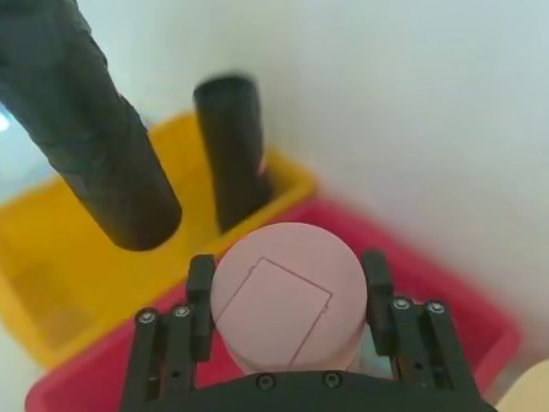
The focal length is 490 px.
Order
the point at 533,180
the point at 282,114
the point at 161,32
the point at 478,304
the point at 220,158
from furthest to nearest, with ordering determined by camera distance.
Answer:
the point at 161,32
the point at 282,114
the point at 220,158
the point at 478,304
the point at 533,180

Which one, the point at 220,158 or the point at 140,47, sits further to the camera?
the point at 140,47

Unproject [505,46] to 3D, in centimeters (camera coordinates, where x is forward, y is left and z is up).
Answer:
(24.2, -11.8, 8.2)

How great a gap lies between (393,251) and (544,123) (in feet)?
0.44

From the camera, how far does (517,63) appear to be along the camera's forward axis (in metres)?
0.24

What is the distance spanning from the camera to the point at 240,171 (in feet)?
1.20

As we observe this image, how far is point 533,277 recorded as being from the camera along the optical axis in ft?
0.99

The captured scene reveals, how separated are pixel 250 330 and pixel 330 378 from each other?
35mm

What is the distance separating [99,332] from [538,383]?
0.838ft

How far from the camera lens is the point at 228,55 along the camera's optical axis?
42.7cm

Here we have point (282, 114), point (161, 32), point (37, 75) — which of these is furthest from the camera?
point (161, 32)

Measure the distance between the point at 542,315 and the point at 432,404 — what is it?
9.77 inches

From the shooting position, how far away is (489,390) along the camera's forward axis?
336mm

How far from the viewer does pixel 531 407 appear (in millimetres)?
278

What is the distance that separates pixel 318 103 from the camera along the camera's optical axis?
14.72 inches

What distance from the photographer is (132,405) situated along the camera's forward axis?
0.12 m

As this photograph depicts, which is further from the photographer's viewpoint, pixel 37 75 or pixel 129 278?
pixel 129 278

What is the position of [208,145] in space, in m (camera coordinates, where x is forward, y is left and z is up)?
(0.353, 0.048, 0.044)

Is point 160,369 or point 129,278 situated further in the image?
point 129,278

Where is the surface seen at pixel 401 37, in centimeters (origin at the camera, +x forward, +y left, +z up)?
(28.8, -7.7, 10.2)

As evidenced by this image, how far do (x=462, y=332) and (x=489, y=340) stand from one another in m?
0.02

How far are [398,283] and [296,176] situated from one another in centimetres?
12.7

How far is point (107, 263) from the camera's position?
43.4cm
